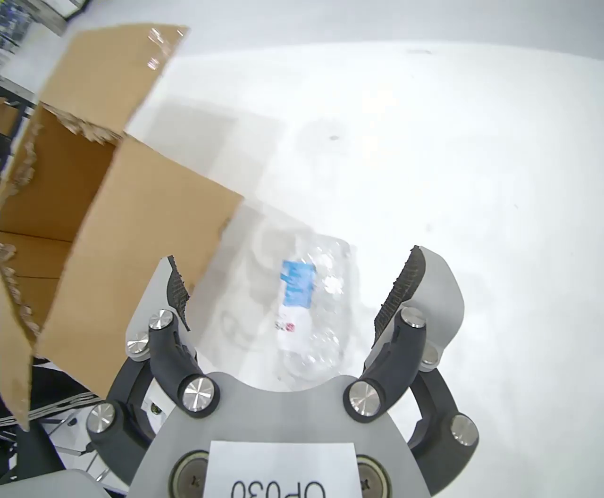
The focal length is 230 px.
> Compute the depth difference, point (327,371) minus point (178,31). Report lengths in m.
0.06 meters.
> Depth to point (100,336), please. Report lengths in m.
0.20 meters.
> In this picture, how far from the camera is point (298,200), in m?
0.30 meters.
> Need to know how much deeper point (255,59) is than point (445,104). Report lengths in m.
0.12 meters.
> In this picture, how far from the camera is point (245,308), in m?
0.30 meters.
